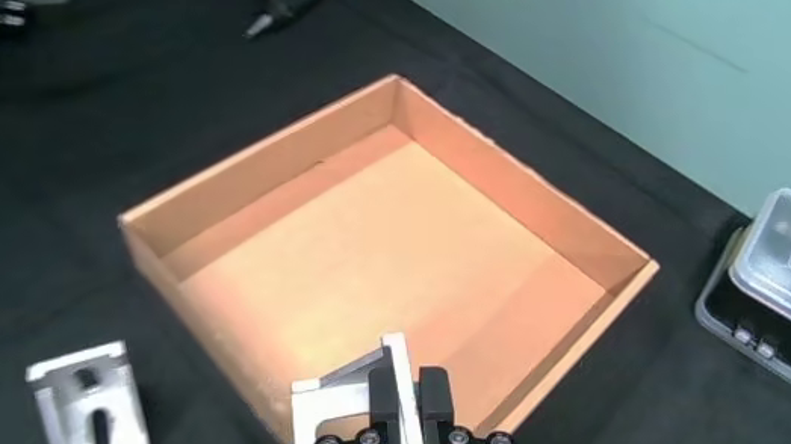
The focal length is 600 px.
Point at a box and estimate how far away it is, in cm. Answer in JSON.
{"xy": [374, 219], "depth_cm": 36.4}
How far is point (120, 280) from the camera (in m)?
0.319
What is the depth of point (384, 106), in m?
0.408
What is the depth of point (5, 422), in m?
0.265
